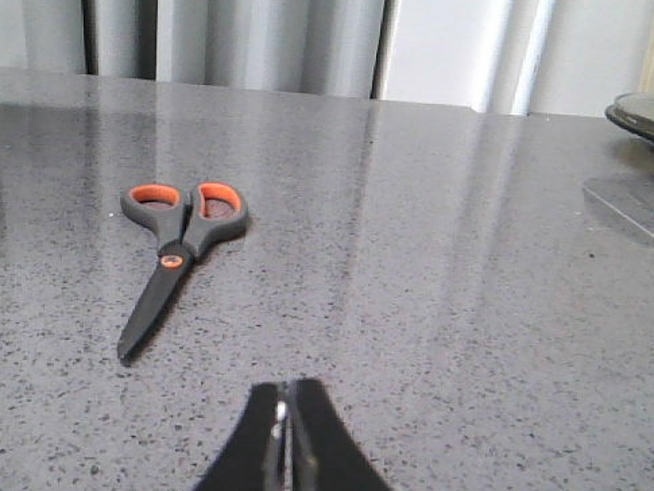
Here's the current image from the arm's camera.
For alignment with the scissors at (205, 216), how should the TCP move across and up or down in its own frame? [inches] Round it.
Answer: To center the scissors at (205, 216) on the tool axis, the gripper moves 2 inches to the left and 2 inches down.
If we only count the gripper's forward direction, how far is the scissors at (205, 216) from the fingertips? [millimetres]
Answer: About 293 millimetres, forward only.
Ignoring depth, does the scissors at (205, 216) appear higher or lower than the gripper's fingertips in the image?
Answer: The scissors at (205, 216) is higher in the image.
